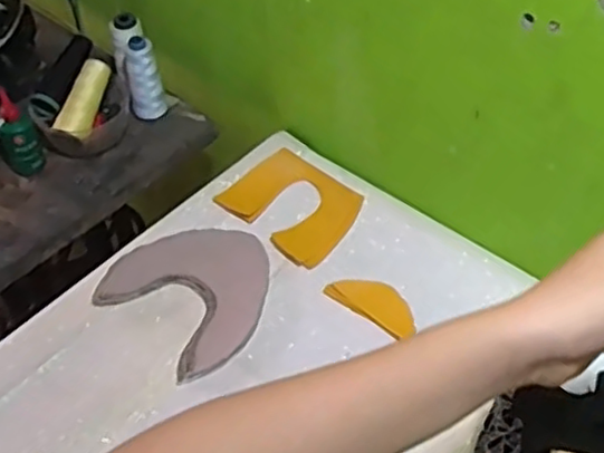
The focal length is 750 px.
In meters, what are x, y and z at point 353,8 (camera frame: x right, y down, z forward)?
(0.054, -0.229, 0.789)

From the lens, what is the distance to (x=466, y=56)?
0.721 meters

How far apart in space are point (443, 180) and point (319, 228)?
152 mm

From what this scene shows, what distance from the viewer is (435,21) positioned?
2.369ft

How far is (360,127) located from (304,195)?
0.106 meters

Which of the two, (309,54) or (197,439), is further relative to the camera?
(309,54)

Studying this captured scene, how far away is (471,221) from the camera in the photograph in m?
0.850

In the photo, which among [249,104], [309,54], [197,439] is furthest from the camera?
[249,104]

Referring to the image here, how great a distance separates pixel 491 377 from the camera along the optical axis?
1.163 feet

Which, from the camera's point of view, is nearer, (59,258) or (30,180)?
(30,180)

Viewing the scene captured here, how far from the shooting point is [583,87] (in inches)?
25.79

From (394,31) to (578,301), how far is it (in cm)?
48.0

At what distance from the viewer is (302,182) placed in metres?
0.910

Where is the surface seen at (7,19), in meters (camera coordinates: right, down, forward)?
(-0.371, -0.261, 0.951)

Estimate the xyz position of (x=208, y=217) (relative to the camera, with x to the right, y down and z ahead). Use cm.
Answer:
(-11.0, -1.1, 88.0)

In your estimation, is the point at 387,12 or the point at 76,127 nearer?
the point at 387,12

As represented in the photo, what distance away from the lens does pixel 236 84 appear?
1.013 metres

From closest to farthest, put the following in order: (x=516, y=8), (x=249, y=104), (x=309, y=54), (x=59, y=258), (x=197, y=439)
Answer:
(x=197, y=439) < (x=516, y=8) < (x=309, y=54) < (x=249, y=104) < (x=59, y=258)

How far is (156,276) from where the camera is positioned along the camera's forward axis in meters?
0.815

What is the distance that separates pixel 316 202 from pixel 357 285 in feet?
0.429

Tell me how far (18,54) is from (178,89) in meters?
0.215

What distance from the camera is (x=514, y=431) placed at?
570 mm

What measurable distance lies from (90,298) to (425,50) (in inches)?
16.99
